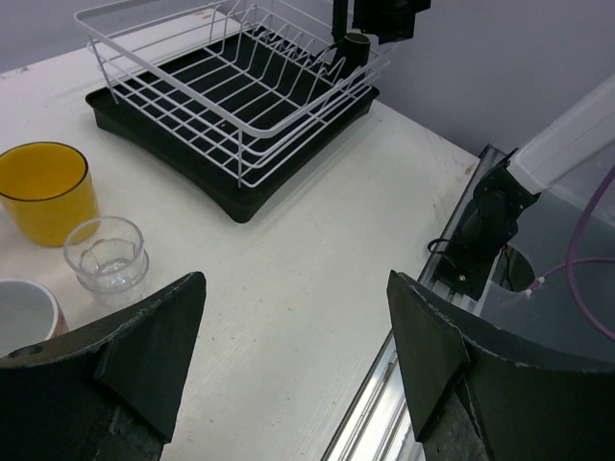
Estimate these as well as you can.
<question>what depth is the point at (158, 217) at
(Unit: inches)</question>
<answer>19.0 in</answer>
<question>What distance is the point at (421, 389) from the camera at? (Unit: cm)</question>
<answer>10.4 cm</answer>
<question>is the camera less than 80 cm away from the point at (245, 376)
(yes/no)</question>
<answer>yes</answer>
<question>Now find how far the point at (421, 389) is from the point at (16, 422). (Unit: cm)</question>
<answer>9.0 cm</answer>
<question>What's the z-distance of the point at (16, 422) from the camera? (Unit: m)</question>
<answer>0.054 m</answer>
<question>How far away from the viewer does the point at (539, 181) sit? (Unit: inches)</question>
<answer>17.3 in</answer>
